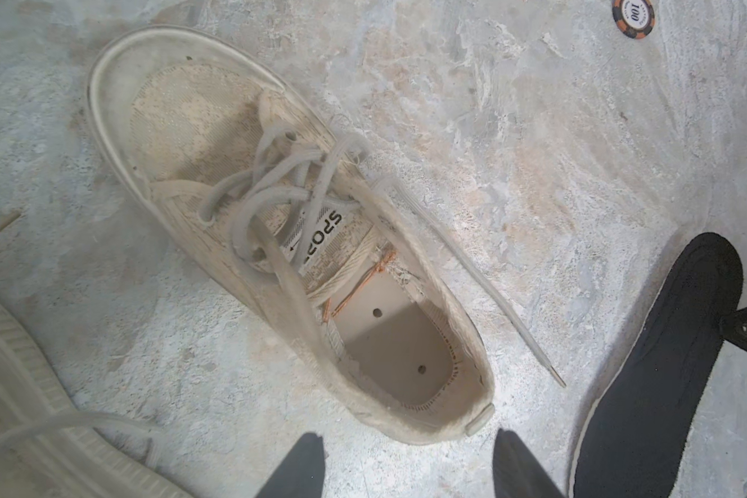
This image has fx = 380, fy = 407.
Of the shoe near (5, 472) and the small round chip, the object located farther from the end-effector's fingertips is the small round chip.
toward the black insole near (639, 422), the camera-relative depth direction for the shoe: farther
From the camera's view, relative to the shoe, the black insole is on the right.
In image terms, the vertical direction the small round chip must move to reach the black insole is down.
